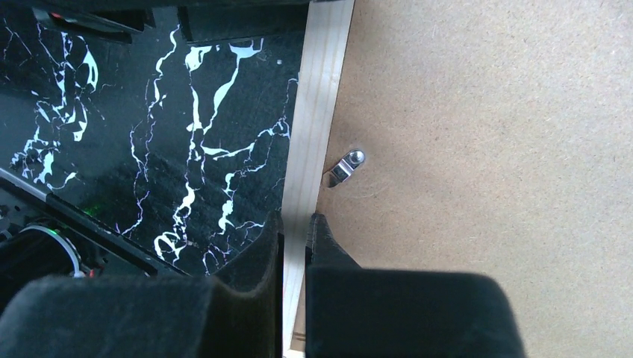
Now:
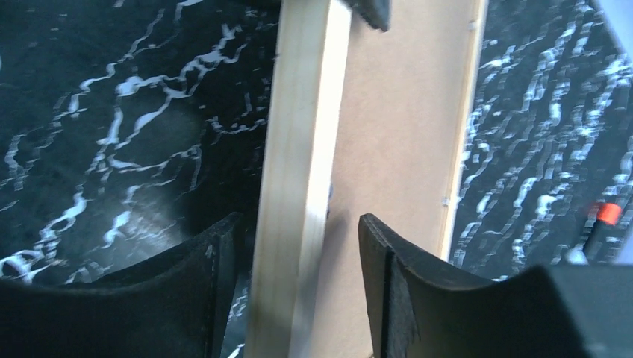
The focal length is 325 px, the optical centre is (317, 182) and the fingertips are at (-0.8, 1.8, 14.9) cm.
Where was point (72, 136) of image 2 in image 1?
[164, 126]
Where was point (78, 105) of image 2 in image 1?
[159, 92]
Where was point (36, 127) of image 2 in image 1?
[138, 121]
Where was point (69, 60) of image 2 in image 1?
[139, 40]
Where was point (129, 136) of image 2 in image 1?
[211, 117]
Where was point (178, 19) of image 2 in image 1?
out of view
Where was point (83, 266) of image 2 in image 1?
[209, 249]
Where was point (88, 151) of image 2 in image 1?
[181, 140]
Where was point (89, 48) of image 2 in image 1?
[148, 20]
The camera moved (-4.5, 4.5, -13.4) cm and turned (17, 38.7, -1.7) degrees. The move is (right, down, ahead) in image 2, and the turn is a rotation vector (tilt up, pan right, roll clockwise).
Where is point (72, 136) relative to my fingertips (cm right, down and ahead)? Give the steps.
In image 1: (164, 126)
Lens distortion: small
With the camera's turn undone = (164, 126) rotated by (-17, -38.7, 1.7) degrees = (-332, 207)
Parallax in x = -332 - 72 = -404 px
Pixels from centre = -332 - 317 = -649 px
Depth = (focal length * move right - pixels from centre * move ahead) / parallax = (325 * (-4.5) - (-649) * (-13.4)) / (-404) = (-1462.5 - 8696.6) / (-404) = -10159.1 / (-404) = 25.1 cm
Right of the camera: about -19.2 cm
Down from the camera: about -3.6 cm
Offset = (right, down, depth) - fingertips = (-19.2, -3.6, 25.1) - (-0.8, 1.8, 14.9) = (-18.4, -5.4, 10.2) cm
If I closed now, would that point be between the fingertips? no
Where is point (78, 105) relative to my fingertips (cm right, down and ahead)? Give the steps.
In image 1: (159, 92)
Lens distortion: small
With the camera's turn undone = (159, 92) rotated by (-17, -38.7, 1.7) degrees = (-320, 142)
Parallax in x = -320 - 78 = -398 px
Pixels from centre = -320 - 317 = -637 px
Depth = (focal length * move right - pixels from centre * move ahead) / parallax = (325 * (-4.5) - (-637) * (-13.4)) / (-398) = (-1462.5 - 8535.8) / (-398) = -9998.3 / (-398) = 25.1 cm
Right of the camera: about -18.7 cm
Down from the camera: about -6.0 cm
Offset = (right, down, depth) - fingertips = (-18.7, -6.0, 25.1) - (-0.8, 1.8, 14.9) = (-17.9, -7.8, 10.2) cm
If I closed now, would that point be between the fingertips? no
